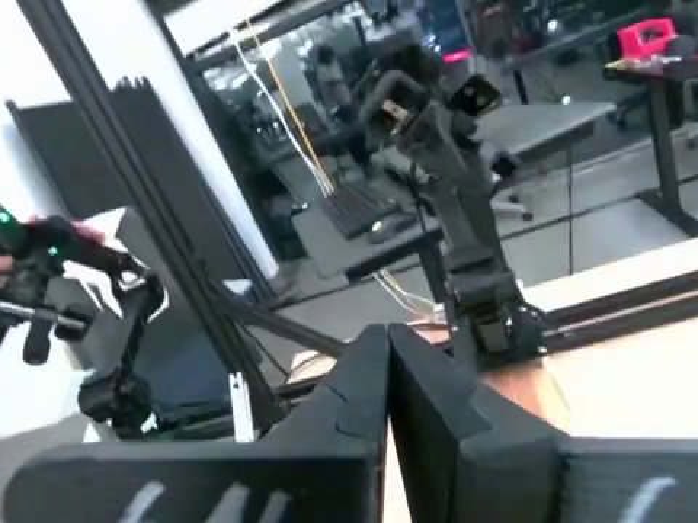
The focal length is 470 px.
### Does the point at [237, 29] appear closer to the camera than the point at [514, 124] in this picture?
No

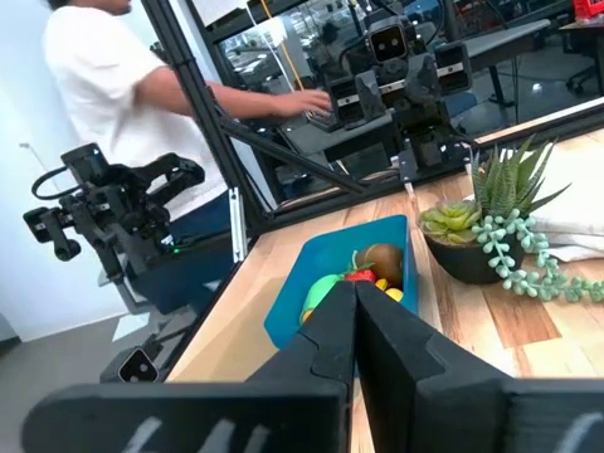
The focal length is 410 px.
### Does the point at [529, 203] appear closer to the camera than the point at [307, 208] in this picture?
Yes

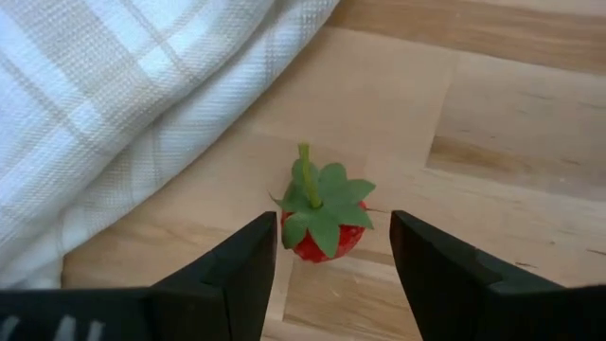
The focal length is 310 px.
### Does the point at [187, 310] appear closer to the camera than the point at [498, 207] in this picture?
Yes

